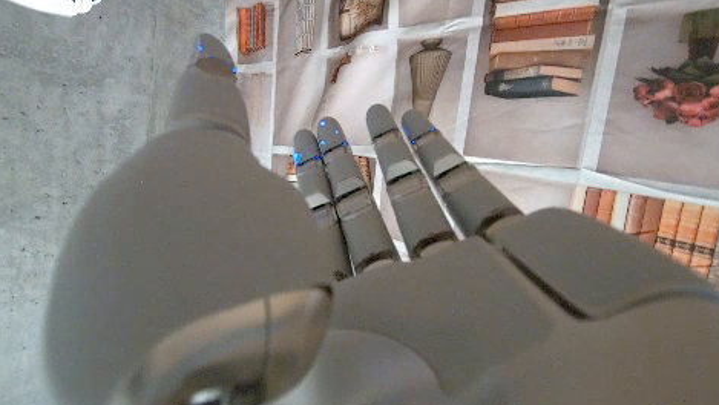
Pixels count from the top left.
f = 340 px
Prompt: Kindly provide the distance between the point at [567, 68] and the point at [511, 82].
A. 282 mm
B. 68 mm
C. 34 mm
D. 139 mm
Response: B

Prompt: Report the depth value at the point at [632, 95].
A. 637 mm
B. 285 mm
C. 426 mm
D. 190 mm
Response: C

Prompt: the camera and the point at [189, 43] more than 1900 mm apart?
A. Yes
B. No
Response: B

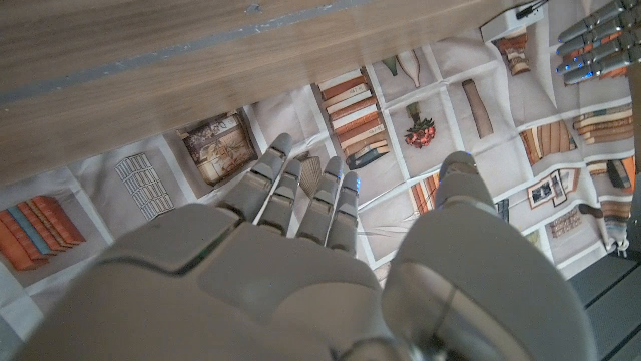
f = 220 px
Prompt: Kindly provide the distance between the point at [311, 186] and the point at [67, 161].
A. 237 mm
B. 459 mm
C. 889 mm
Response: B

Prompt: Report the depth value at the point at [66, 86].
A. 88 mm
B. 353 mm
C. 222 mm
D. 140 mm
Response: C

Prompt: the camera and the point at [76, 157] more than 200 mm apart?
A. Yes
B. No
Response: A

